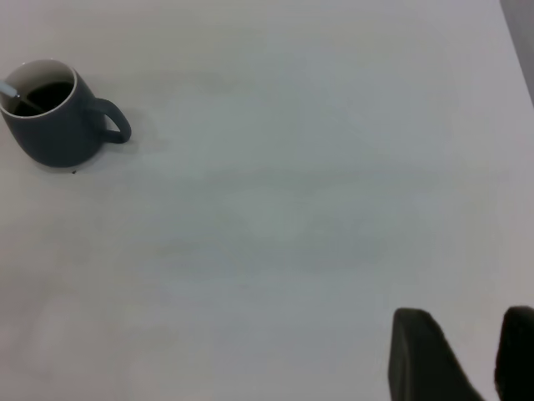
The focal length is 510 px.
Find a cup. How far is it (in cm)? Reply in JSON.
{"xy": [54, 125], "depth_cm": 51.2}
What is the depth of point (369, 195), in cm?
54.0
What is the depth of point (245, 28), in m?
0.669
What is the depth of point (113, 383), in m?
0.448
